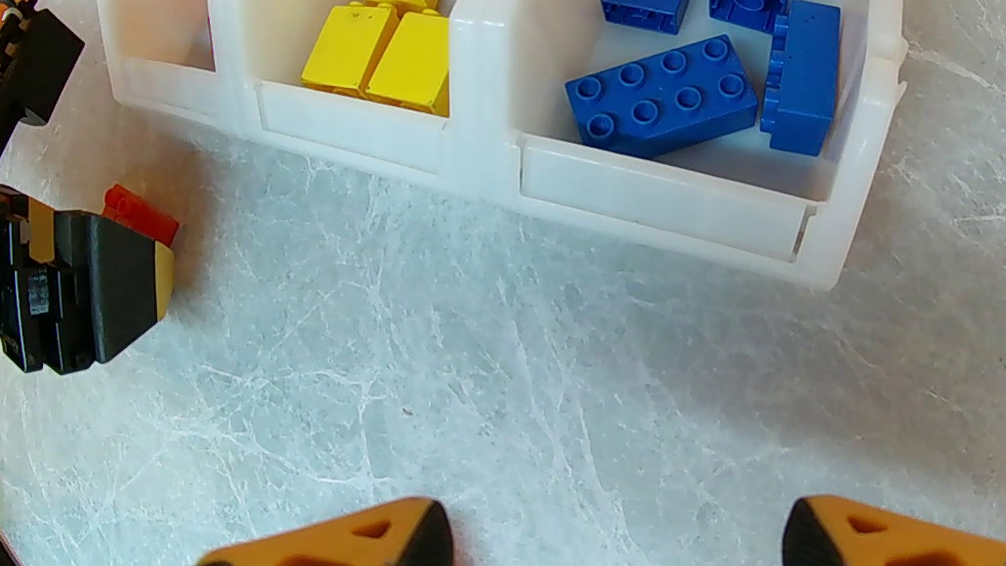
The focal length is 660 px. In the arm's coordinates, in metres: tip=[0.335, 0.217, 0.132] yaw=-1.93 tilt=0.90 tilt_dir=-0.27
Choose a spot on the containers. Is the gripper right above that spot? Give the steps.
Containers: pixel (654, 196)
Where the gripper would land: (653, 483)
Error right in the picture ≈ 0.005 m
Error up in the picture ≈ 0.086 m
Picture right, in the arm's axes = (cos(yaw), sin(yaw)) = (cos(-1.93), sin(-1.93)) = (-0.352, -0.936)
Picture up, in the arm's axes = (-sin(yaw), cos(yaw)) = (0.936, -0.352)
Move = error right × picture right + error up × picture up = 0.005 × (-0.352, -0.936) + 0.086 × (0.936, -0.352) = (0.079, -0.035) m
Target = tip + move = (0.335, 0.217) + (0.079, -0.035) = (0.414, 0.182) m
Length of the move = √(0.079² + (-0.035)²) = 0.086 m
Lined up (within 0.02 m)? 0.086 ≥ 0.02, so no
